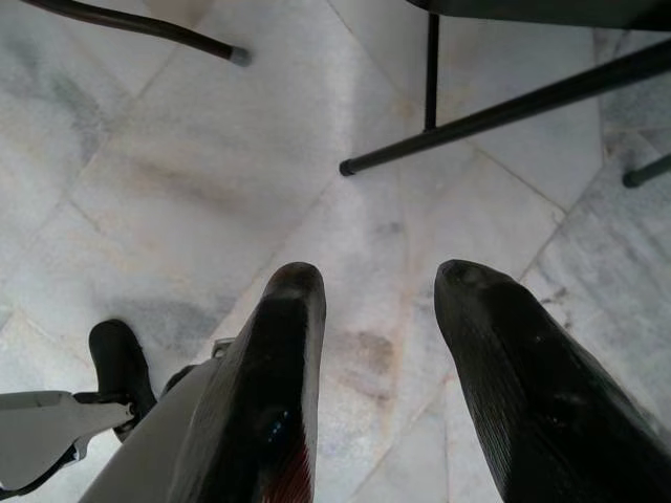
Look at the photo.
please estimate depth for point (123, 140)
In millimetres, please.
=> Approx. 649 millimetres.
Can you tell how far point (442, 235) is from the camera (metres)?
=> Approx. 0.645 metres.
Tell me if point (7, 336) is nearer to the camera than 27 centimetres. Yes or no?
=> No.
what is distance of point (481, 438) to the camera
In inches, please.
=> Approx. 3.1 inches.
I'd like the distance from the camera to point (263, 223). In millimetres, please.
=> Approx. 644 millimetres.
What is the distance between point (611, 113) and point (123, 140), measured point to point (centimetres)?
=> Approx. 75.2 centimetres.
